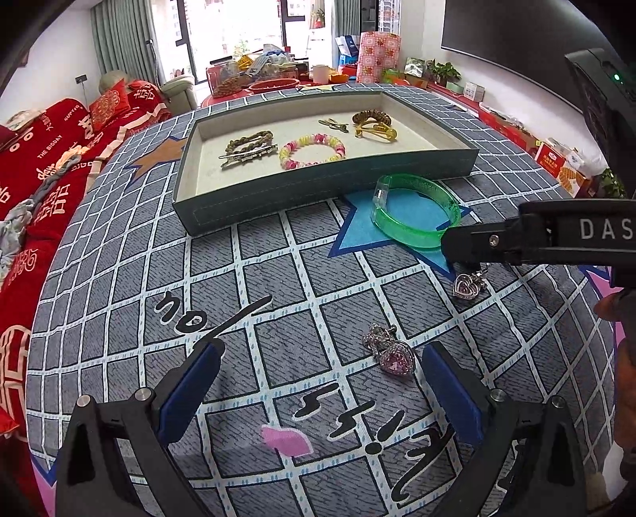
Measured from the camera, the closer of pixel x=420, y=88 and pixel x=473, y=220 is pixel x=473, y=220.
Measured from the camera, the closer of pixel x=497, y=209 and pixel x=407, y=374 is pixel x=407, y=374.
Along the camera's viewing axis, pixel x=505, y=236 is 8.1 cm out.
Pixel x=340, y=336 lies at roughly 12.9 cm from the camera.
